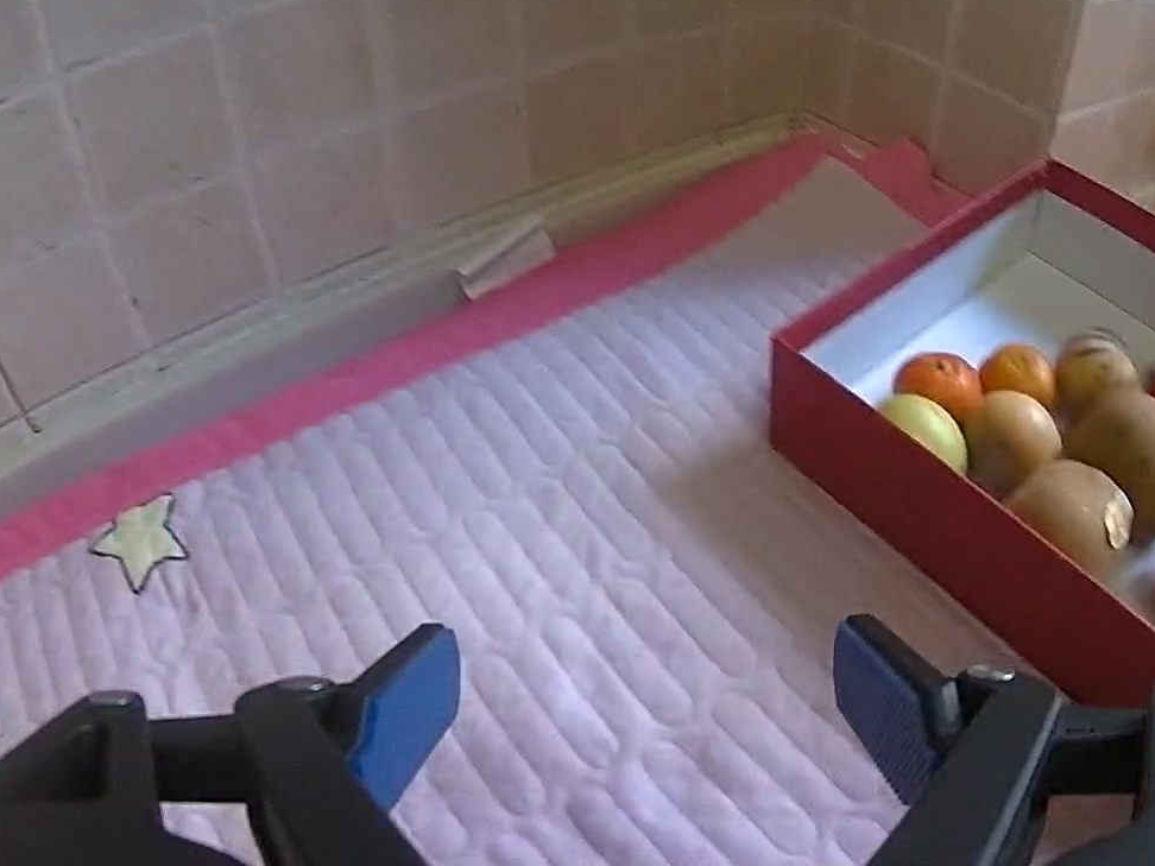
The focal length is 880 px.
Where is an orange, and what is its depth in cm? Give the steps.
Position in the image: (944, 378)
Endpoints: (905, 363), (980, 400)
Span in pixels = √((980 − 905)² + (400 − 363)²) = 84 px
True span ≈ 3.7 cm
Depth = focal length × true span / span in pixels = 880 × 3.7 / 84 = 38.8 cm
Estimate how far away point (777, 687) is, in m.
0.303
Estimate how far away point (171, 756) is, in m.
0.083
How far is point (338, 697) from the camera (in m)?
0.098
